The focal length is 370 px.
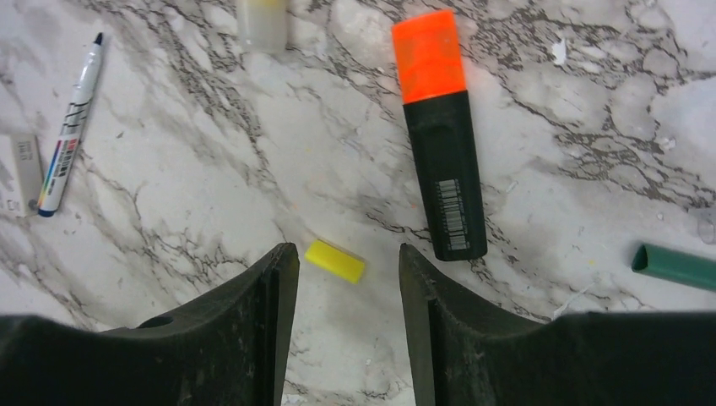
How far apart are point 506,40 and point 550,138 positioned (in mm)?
45

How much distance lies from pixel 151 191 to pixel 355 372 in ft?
0.544

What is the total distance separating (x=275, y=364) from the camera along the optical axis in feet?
0.356

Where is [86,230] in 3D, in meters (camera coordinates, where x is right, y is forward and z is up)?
(-0.190, 0.252, -0.018)

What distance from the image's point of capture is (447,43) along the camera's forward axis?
144mm

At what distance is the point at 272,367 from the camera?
0.105 m

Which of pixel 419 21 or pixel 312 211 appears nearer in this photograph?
pixel 419 21

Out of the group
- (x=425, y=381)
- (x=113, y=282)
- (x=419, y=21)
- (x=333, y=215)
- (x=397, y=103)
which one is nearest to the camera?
(x=425, y=381)

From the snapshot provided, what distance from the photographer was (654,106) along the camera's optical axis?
0.141m

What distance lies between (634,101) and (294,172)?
6.04 inches

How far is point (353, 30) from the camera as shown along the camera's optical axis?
168 mm

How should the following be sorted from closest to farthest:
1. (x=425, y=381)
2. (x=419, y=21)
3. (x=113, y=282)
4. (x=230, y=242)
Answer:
(x=425, y=381), (x=419, y=21), (x=230, y=242), (x=113, y=282)

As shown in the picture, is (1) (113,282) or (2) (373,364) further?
(1) (113,282)

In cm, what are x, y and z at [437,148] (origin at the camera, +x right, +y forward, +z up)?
(3.3, 15.4, 2.4)

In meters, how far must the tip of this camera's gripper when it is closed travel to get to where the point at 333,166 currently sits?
0.054

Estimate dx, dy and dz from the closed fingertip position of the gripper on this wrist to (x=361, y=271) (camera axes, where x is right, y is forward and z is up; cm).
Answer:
(0.6, 4.5, -1.6)

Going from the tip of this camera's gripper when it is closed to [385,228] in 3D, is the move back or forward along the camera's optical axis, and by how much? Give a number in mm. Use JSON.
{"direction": "forward", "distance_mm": 37}

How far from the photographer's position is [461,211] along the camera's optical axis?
16.0 cm

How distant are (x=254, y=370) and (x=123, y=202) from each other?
198 mm

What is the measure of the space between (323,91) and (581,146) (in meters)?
0.117

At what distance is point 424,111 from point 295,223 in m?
0.093

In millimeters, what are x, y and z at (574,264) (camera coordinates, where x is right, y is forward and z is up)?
(96, 163, -26)

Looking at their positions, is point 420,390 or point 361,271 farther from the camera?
point 361,271

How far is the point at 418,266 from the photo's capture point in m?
0.113

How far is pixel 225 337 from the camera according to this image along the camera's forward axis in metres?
0.071

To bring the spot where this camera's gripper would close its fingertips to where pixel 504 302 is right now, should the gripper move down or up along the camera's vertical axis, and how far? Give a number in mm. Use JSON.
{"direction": "down", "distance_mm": 28}

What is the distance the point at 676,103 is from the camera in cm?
13.9
